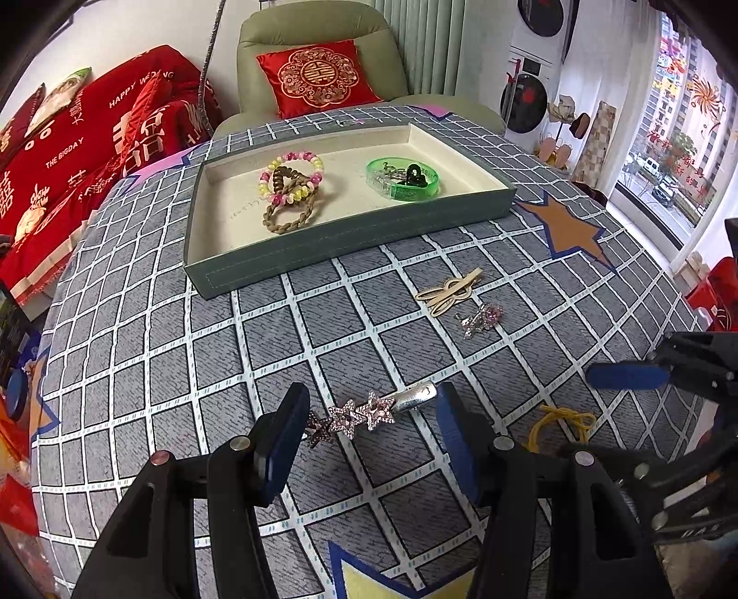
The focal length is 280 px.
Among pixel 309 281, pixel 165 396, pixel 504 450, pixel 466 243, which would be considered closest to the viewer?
pixel 504 450

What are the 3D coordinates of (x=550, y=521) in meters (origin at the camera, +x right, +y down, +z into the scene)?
(0.096, 0.112, 0.101)

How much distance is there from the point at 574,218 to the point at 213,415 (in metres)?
0.409

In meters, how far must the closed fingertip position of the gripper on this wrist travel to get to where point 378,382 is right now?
0.023

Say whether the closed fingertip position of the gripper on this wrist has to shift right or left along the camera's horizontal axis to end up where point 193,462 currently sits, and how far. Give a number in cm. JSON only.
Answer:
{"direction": "left", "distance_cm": 5.5}

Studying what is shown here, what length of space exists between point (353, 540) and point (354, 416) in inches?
2.51

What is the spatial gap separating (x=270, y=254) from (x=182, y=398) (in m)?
0.110

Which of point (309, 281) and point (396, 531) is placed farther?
point (309, 281)

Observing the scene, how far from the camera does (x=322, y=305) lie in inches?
7.22

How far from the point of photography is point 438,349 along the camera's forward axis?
166 mm

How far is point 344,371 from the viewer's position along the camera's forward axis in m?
0.157

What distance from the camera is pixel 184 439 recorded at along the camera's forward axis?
126 mm

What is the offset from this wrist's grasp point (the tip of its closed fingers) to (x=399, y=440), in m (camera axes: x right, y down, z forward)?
(0.014, 0.029, 0.004)

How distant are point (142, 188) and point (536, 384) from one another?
0.558 meters

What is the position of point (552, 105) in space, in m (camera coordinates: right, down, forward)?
(1.428, -1.661, 1.441)

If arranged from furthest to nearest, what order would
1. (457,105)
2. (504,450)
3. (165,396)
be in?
(457,105) > (165,396) > (504,450)

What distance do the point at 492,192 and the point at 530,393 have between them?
17.0cm

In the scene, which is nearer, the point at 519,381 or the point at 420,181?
the point at 519,381

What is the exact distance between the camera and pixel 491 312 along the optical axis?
6.98 inches

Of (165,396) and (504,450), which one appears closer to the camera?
(504,450)

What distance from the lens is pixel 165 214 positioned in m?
0.254

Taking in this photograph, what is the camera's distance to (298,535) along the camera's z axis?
103mm

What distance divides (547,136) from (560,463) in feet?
8.512

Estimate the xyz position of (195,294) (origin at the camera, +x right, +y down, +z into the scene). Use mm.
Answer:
(-135, -16, 188)

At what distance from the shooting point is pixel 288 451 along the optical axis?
0.085m

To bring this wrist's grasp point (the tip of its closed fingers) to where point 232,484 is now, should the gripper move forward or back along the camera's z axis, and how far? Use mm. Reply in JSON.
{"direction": "back", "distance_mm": 73}

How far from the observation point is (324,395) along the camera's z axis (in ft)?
0.486
